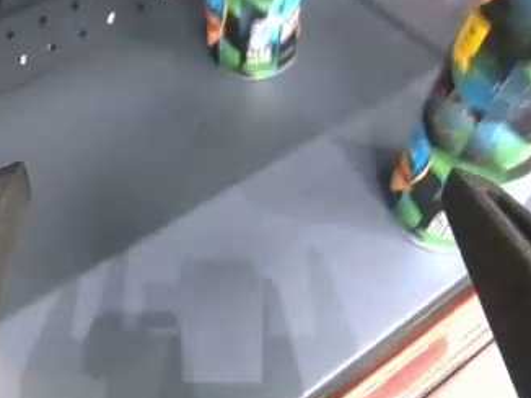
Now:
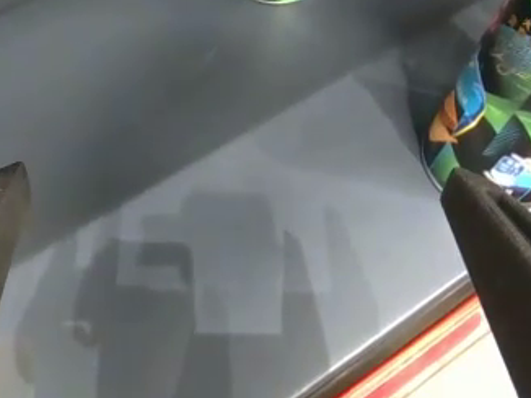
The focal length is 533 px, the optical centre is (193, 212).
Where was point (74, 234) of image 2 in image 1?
[75, 280]
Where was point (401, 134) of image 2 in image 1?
[368, 185]
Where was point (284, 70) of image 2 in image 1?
[262, 134]
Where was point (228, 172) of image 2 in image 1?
[215, 222]
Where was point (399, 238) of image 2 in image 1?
[367, 277]
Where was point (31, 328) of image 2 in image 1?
[40, 364]
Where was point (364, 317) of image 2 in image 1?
[337, 347]
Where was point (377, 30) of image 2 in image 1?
[342, 98]
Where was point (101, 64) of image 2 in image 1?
[101, 131]
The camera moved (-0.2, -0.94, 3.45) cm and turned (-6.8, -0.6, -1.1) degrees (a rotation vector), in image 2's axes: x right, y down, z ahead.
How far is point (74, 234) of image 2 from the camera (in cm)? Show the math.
Same point in image 1: (75, 280)
Lens distortion: small
Without the rotation = (75, 280) rotated by (6.8, 0.6, 1.1) degrees = (81, 214)
Shift in y = 214 - 234 = -20 px
Pixels from centre = 214 - 212 = 2 px
Depth = (focal length * move down - pixels from centre * move ahead) / shift = (533 * (-0.94) - 2 * 3.45) / (-20) = (-501.02 - 6.9) / (-20) = -507.92 / (-20) = 25.4 cm
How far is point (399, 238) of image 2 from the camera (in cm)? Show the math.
Same point in image 1: (367, 277)
Lens distortion: small
Without the rotation = (367, 277) rotated by (6.8, 0.6, 1.1) degrees = (371, 217)
Shift in x = 371 - 399 = -28 px
Pixels from centre = 371 - 193 = 178 px
Depth = (focal length * move right - pixels from centre * move ahead) / shift = (533 * (-0.2) - 178 * 3.45) / (-28) = (-106.6 - 614.1) / (-28) = -720.7 / (-28) = 25.7 cm
